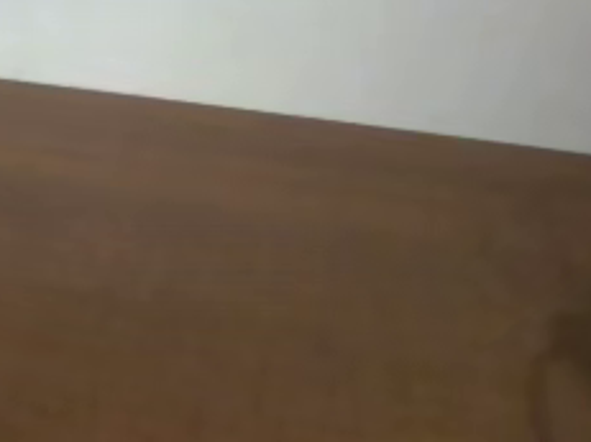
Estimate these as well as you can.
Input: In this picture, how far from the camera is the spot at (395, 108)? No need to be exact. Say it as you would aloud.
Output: Sixty-two centimetres
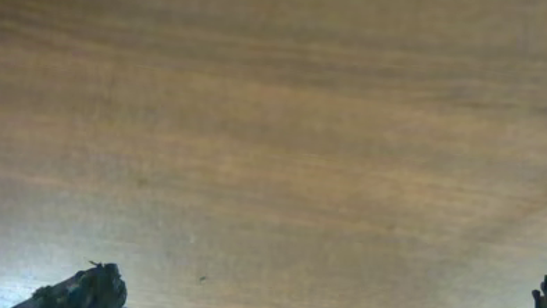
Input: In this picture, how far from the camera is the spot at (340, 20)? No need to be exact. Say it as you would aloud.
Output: Thirty-three centimetres
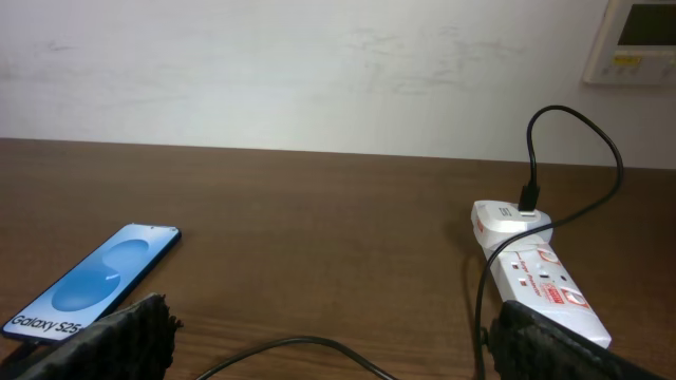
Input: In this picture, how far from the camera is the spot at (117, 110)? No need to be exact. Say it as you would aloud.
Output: Sixty-four centimetres
